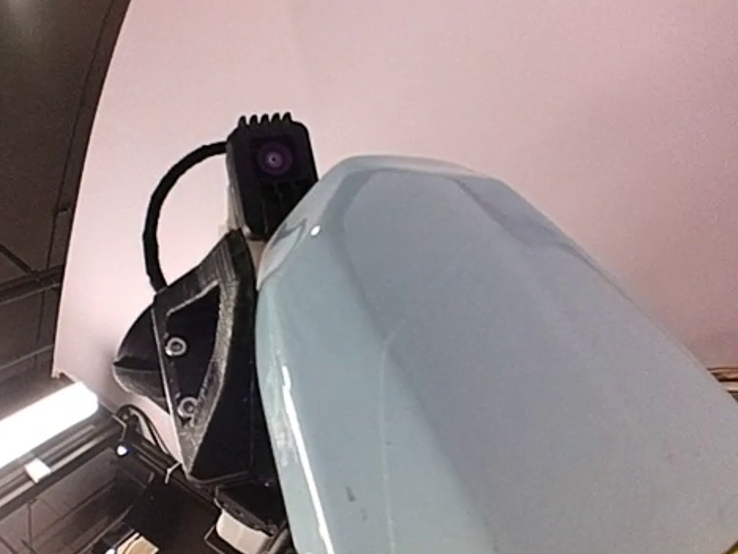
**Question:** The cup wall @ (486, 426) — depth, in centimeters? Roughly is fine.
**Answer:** ~8 centimeters

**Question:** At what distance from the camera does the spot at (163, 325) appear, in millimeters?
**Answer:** ~166 millimeters

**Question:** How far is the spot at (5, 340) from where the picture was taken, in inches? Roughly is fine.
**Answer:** ~107 inches

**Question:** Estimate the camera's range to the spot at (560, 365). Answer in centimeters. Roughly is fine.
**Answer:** ~9 centimeters

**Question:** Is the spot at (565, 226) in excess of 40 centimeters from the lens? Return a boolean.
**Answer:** true

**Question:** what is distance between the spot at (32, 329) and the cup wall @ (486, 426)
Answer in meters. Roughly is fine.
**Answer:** ~3.57 meters

